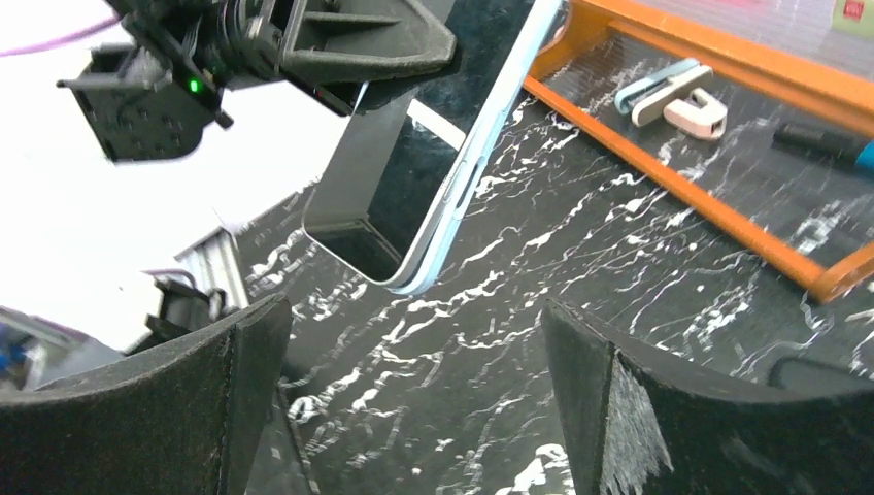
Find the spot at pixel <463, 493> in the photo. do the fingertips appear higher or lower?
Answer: higher
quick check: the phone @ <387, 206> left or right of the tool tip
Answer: left
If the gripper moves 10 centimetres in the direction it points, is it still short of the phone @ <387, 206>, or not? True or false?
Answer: false
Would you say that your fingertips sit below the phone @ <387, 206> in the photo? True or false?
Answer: true
